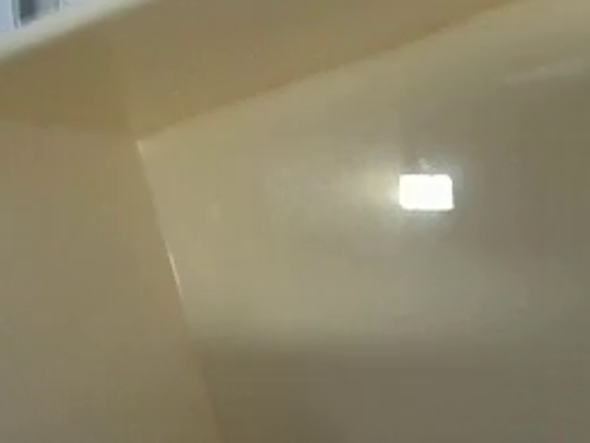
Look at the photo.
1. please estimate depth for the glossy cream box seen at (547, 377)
approximately 152 millimeters
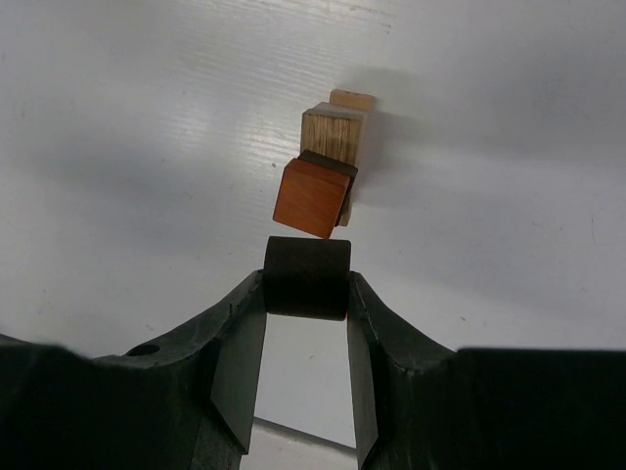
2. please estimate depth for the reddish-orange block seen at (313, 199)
approximately 180 millimeters
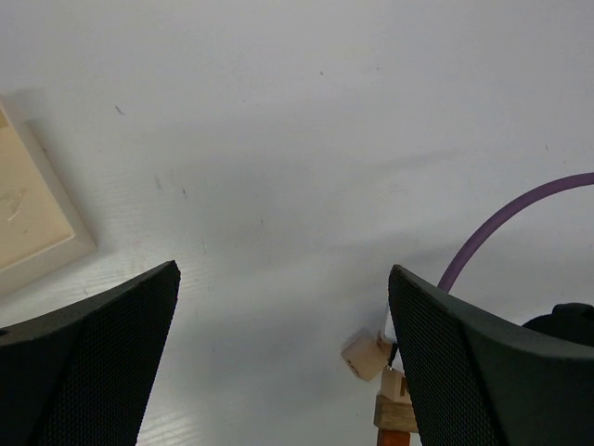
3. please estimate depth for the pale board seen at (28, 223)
approximately 331 millimeters
